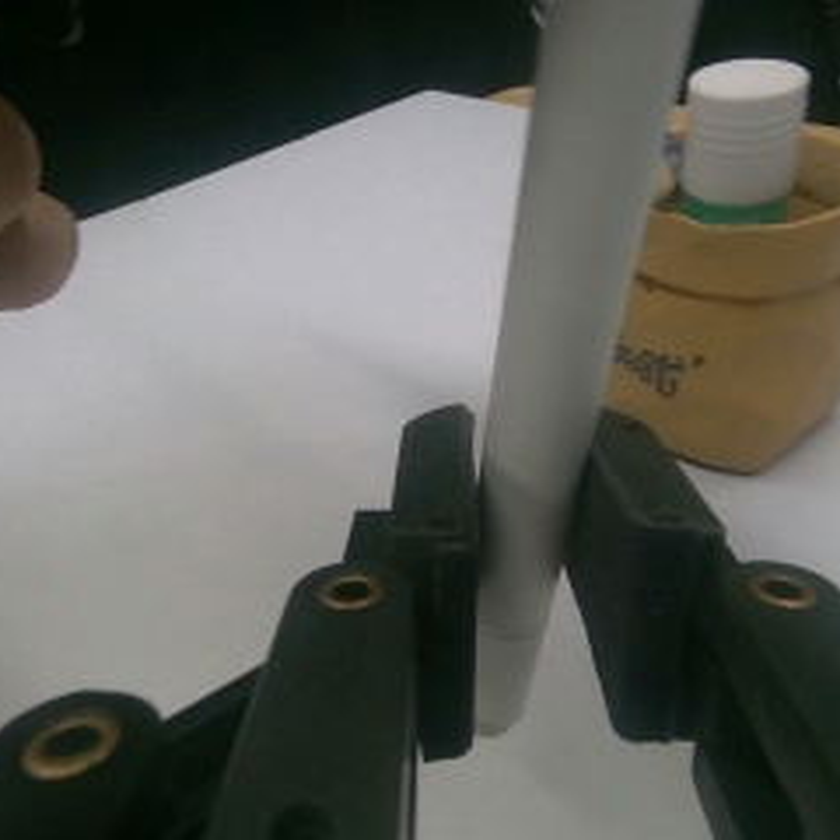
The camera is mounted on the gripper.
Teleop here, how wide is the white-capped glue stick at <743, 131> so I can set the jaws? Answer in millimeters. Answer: ~24 mm.
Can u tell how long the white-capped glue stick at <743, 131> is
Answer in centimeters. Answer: ~3.6 cm.
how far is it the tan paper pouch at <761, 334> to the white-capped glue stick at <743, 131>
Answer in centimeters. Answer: ~5.0 cm.
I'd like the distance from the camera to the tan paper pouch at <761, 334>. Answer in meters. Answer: ~0.191 m.
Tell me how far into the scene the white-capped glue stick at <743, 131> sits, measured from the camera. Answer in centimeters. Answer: ~16.8 cm.
